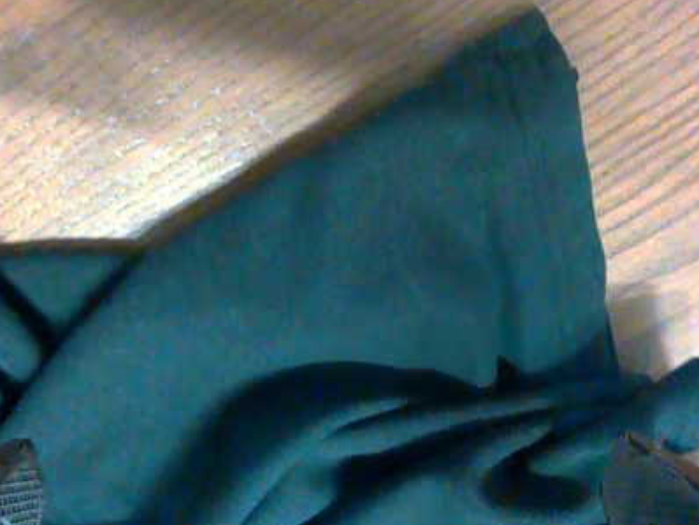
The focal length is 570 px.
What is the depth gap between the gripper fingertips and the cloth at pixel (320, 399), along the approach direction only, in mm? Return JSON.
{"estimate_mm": 79}

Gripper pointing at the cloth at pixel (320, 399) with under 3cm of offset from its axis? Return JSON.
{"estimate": false}

